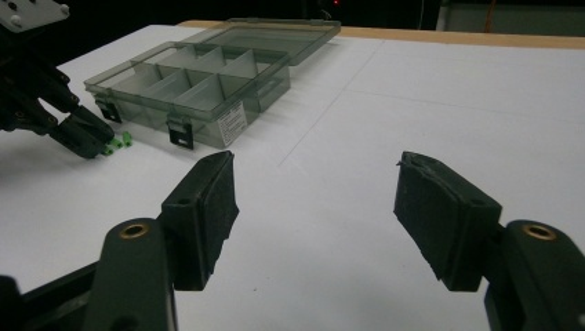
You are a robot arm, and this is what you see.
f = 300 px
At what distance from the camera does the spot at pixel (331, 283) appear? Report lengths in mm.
168
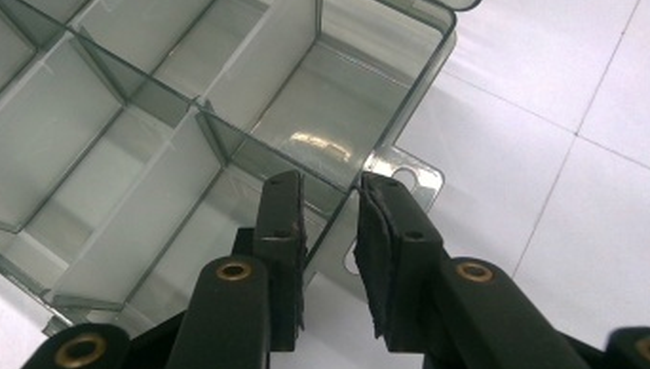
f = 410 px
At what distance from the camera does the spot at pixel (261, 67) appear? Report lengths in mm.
136
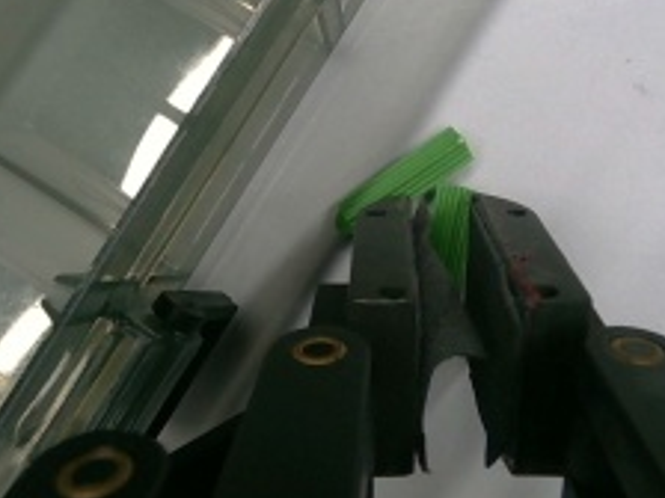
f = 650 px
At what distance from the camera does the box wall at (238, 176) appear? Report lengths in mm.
111
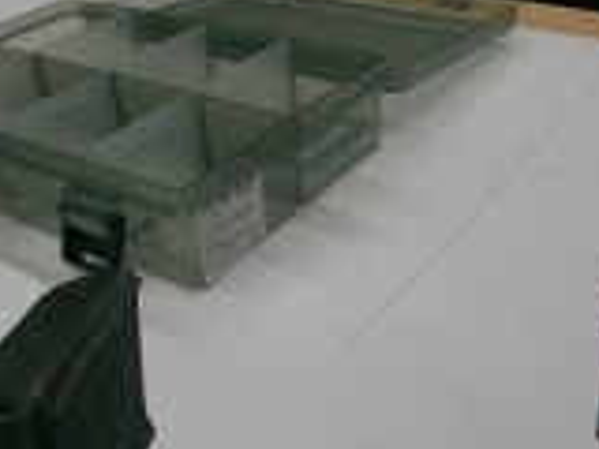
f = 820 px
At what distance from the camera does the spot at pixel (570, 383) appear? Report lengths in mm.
233
